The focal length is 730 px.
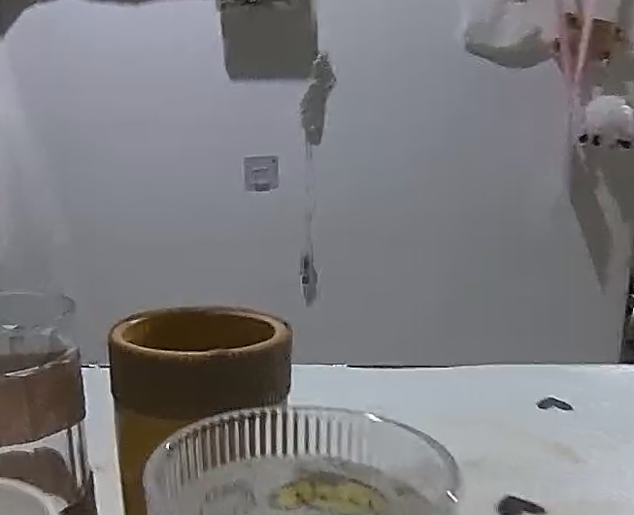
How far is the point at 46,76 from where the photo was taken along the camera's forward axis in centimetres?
115.6

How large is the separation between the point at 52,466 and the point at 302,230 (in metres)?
0.965

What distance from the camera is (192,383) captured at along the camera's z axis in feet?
0.849

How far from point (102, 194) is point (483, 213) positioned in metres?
0.645

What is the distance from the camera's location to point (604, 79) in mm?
1171

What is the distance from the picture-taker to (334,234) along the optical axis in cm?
122.1

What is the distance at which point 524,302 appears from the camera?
1243 millimetres

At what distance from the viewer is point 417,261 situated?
1229mm

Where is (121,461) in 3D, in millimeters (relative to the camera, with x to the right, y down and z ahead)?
(-80, 81, 280)

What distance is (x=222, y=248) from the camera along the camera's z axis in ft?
3.997

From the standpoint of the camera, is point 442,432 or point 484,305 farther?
point 484,305

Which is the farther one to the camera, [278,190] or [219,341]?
[278,190]

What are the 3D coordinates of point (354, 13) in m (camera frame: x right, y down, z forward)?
(0.059, -0.408, 1.157)

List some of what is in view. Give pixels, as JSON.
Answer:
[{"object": "brown cylinder cup", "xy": [199, 401]}]

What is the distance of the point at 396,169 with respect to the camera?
3.955 feet

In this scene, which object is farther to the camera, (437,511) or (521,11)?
(521,11)

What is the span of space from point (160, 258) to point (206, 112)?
25.6 centimetres

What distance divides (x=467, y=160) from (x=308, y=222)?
28.7cm
